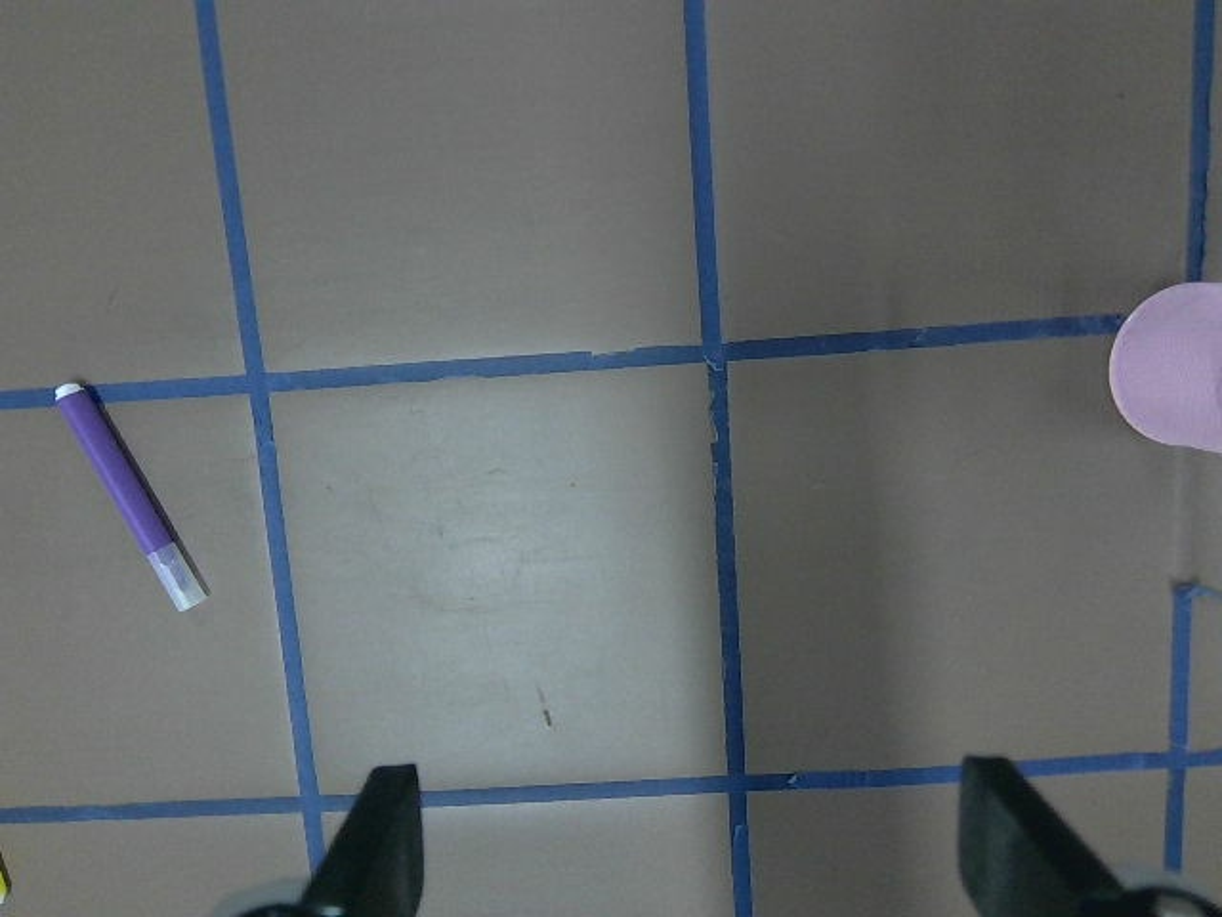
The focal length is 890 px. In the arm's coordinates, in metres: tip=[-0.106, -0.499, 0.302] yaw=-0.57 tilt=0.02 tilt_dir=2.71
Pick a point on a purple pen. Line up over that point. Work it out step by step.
Purple pen: pixel (79, 409)
Spot straight below the gripper: (657, 501)
Gap right in the image ≈ -0.304 m
Gap up in the image ≈ 0.055 m
Image right, in the arm's axes = (cos(yaw), sin(yaw)) = (cos(-0.57), sin(-0.57)) = (0.842, -0.540)
Image up, in the arm's axes = (-sin(yaw), cos(yaw)) = (0.540, 0.842)
Move = gap right · image right + gap up · image up = -0.304 · (0.842, -0.540) + 0.055 · (0.540, 0.842) = (-0.226, 0.210) m
New position = tip + move = (-0.106, -0.499) + (-0.226, 0.210) = (-0.332, -0.289) m
Length of the move = √((-0.226)² + 0.210²) = 0.309 m
Lined up before moving (within 0.02 m)? 0.309 ≥ 0.02, so no
